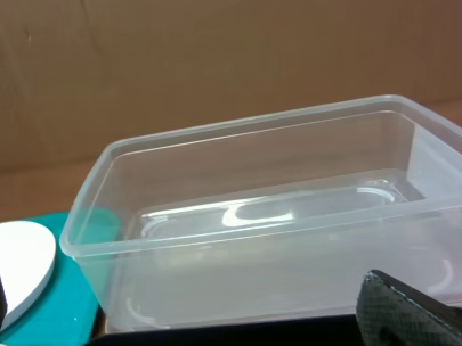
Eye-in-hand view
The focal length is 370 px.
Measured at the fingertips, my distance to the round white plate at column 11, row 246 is 16.0 inches.
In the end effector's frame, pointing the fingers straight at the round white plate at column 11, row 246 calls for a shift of 7.9 inches left and 8.4 inches down.
